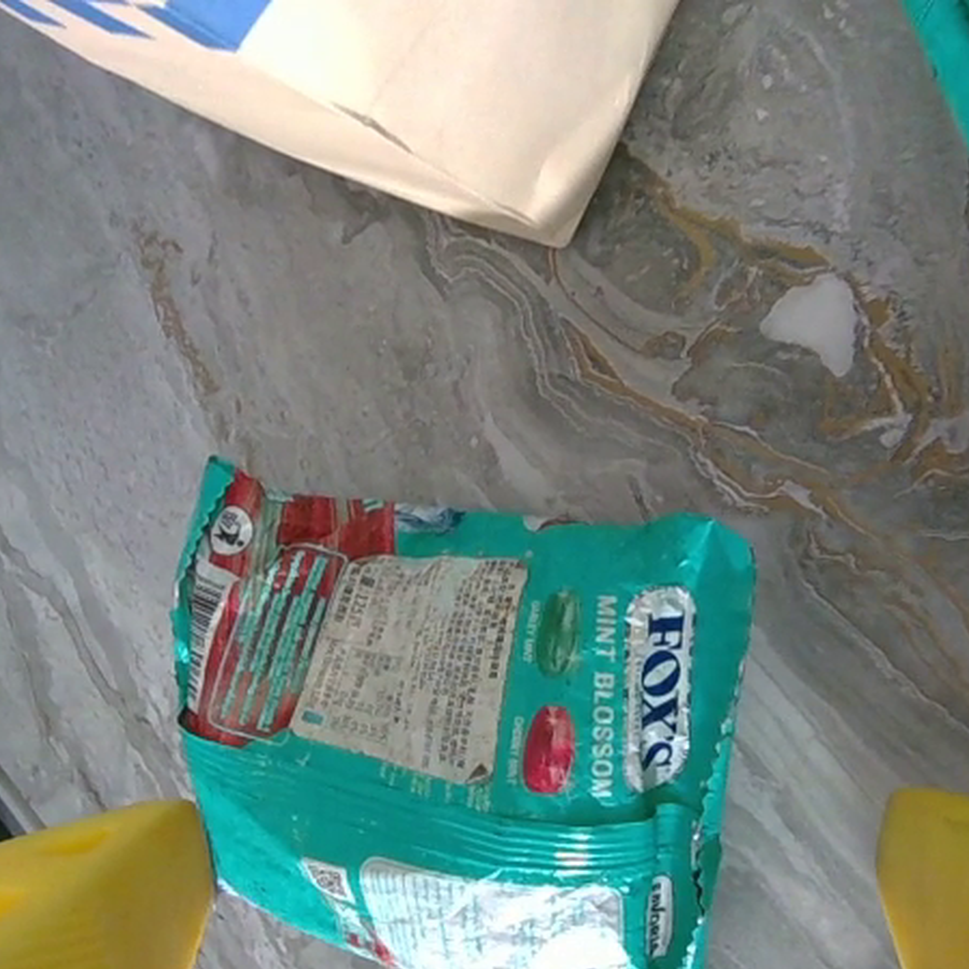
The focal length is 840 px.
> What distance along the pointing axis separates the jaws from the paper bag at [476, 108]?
0.100 meters
